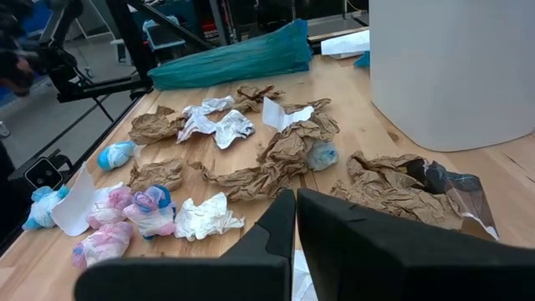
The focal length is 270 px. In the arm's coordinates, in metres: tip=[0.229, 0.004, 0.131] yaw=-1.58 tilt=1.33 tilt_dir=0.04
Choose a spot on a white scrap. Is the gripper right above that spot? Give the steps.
White scrap: at (205, 220)
Spot straight below the gripper: below the picture
Error right in the picture ≈ -0.103 m
Error up in the picture ≈ 0.115 m
Picture right, in the arm's axes = (cos(yaw), sin(yaw)) = (cos(-1.58), sin(-1.58)) = (-0.009, -1.000)
Picture up, in the arm's axes = (-sin(yaw), cos(yaw)) = (1.000, -0.009)
Move = error right * picture right + error up * picture up = -0.103 * (-0.009, -1.000) + 0.115 * (1.000, -0.009) = (0.116, 0.102) m
Goal = tip + move = (0.229, 0.004) + (0.116, 0.102) = (0.345, 0.106) m
Distance to move = sqrt(0.116^2 + 0.102^2) = 0.154 m
Lined up (within 0.02 m)? 0.154 >= 0.02, so no
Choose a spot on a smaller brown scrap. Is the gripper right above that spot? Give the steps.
Smaller brown scrap: at (159, 172)
Spot straight below the gripper: below the picture
Error right in the picture ≈ -0.191 m
Error up in the picture ≈ 0.216 m
Picture right, in the arm's axes = (cos(yaw), sin(yaw)) = (cos(-1.58), sin(-1.58)) = (-0.009, -1.000)
Picture up, in the arm's axes = (-sin(yaw), cos(yaw)) = (1.000, -0.009)
Move = error right * picture right + error up * picture up = -0.191 * (-0.009, -1.000) + 0.216 * (1.000, -0.009) = (0.218, 0.189) m
Goal = tip + move = (0.229, 0.004) + (0.218, 0.189) = (0.447, 0.193) m
Distance to move = sqrt(0.218^2 + 0.189^2) = 0.289 m
Lined up (within 0.02 m)? 0.289 >= 0.02, so no
